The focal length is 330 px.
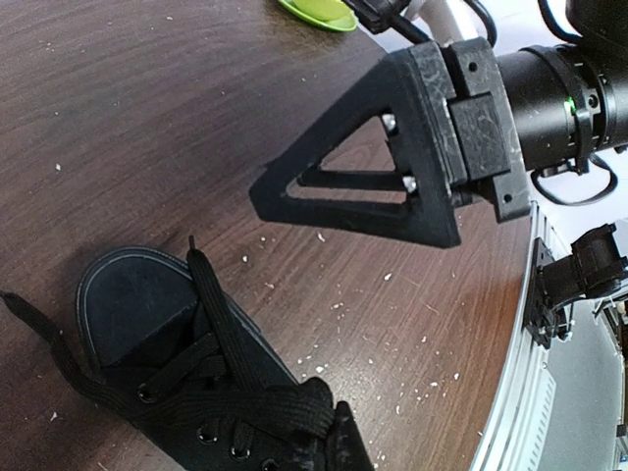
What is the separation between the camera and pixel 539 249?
18.04 inches

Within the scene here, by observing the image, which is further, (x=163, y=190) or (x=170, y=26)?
(x=170, y=26)

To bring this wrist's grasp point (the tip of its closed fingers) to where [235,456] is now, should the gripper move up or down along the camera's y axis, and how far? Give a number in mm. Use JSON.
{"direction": "down", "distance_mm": 43}

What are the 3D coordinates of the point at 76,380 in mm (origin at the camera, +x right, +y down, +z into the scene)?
(-132, 72, 133)

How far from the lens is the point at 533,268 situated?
0.431 meters

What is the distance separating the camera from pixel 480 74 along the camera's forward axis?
0.284 feet

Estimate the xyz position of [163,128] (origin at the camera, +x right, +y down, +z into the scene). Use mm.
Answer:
(-125, -92, 228)

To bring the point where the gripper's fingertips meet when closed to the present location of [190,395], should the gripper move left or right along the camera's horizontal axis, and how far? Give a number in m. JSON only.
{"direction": "left", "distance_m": 0.059}

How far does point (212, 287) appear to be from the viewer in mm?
160

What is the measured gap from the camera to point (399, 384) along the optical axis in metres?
0.242

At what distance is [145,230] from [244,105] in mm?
154

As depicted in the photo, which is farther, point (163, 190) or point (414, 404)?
point (414, 404)

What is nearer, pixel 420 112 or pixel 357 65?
pixel 420 112

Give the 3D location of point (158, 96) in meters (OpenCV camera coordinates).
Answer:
(-0.138, -0.126, 0.236)

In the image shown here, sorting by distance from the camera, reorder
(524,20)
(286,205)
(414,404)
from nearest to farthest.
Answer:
(286,205) → (414,404) → (524,20)

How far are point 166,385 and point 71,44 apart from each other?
31.2 cm

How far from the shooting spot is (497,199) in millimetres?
101

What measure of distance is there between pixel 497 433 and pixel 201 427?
29.9 centimetres

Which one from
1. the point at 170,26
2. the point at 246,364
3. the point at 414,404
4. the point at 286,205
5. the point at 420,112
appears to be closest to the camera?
the point at 420,112

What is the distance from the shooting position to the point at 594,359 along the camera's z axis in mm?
469

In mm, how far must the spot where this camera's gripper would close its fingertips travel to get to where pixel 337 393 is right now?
130

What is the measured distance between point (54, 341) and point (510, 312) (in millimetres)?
446

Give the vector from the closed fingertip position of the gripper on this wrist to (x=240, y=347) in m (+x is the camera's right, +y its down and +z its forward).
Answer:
(-0.041, -0.003, 0.060)

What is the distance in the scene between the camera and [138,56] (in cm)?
24.2

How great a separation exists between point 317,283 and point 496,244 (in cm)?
28.9

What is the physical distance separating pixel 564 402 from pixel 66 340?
572 millimetres

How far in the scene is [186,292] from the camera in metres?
0.152
